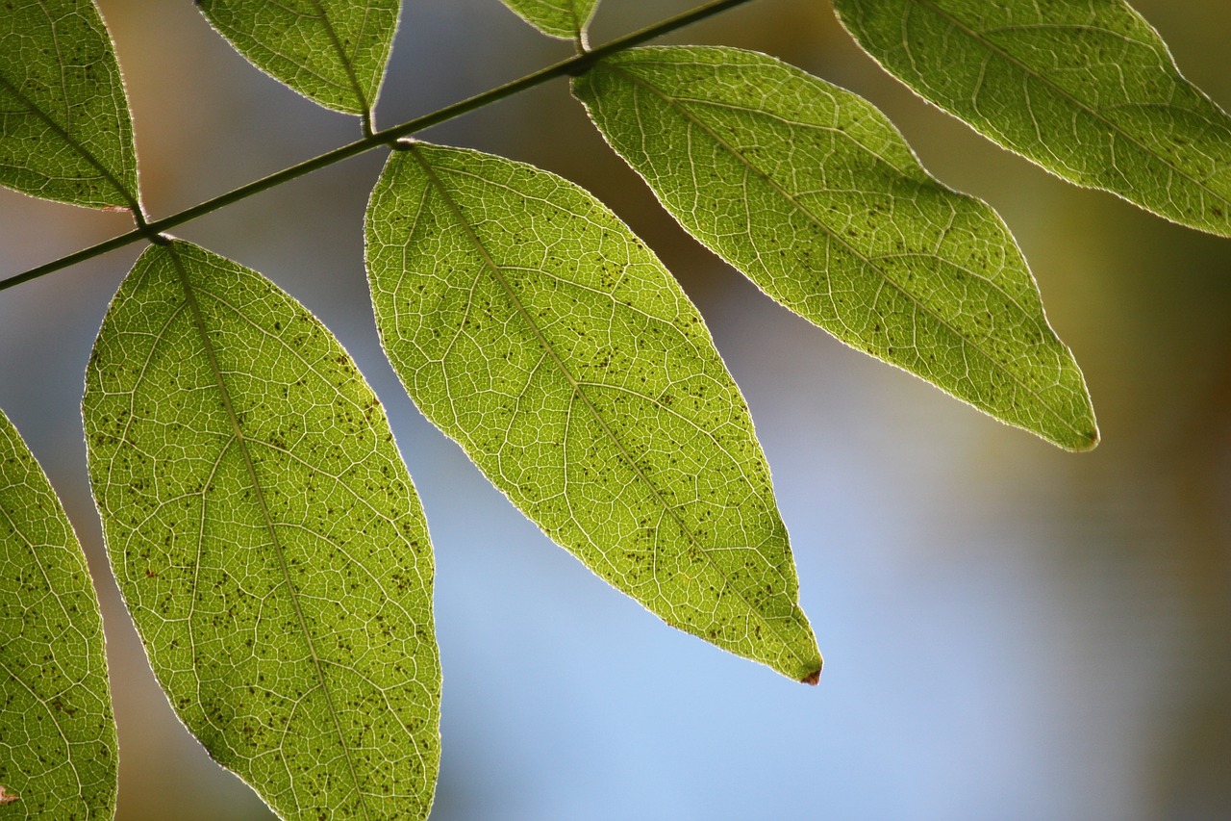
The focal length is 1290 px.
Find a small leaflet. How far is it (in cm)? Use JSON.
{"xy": [264, 536], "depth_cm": 9.7}
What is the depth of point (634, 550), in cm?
9.8
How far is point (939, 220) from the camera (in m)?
0.096
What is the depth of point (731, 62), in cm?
9.6
